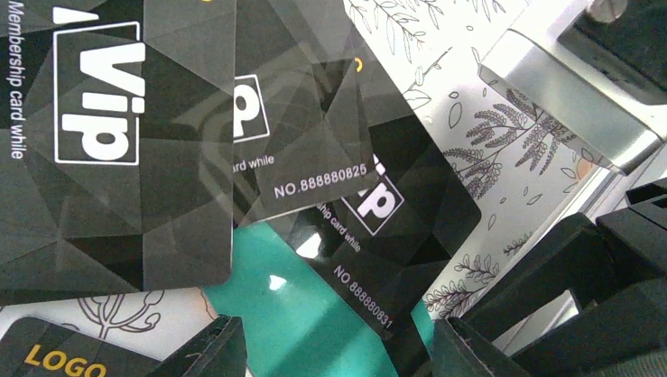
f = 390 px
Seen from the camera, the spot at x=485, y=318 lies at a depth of 0.124 meters.
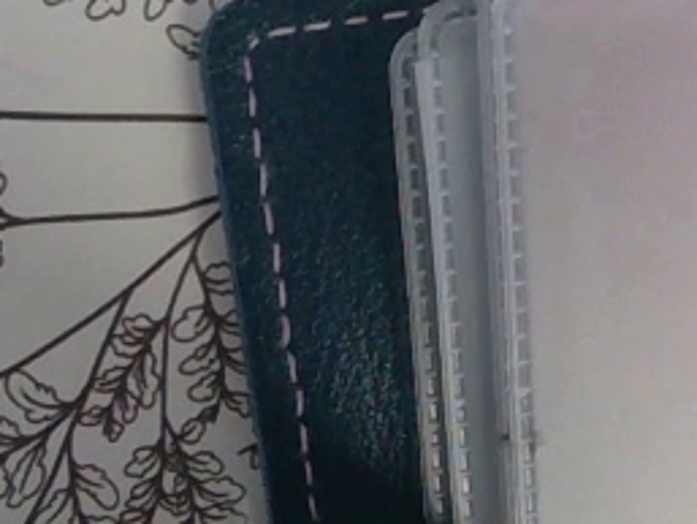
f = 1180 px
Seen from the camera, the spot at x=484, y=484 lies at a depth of 0.095 meters.
